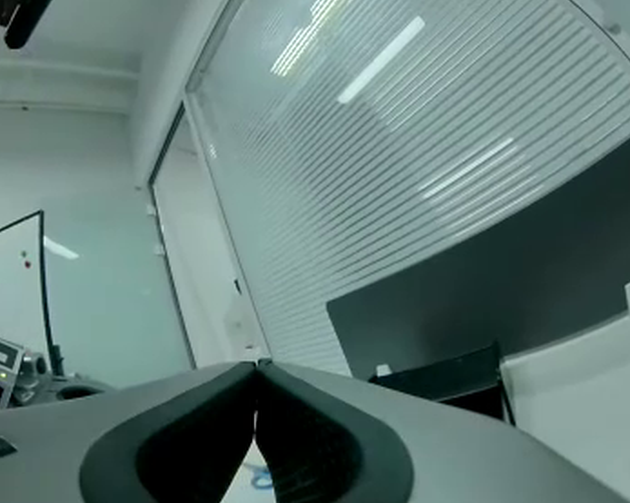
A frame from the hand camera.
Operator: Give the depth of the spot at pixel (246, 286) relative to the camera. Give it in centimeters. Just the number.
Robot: 104.7
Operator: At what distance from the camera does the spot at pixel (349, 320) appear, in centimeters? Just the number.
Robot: 70.4
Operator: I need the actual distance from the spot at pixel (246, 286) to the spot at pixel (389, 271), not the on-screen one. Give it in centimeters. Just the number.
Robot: 59.6
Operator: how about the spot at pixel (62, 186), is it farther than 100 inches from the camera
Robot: No
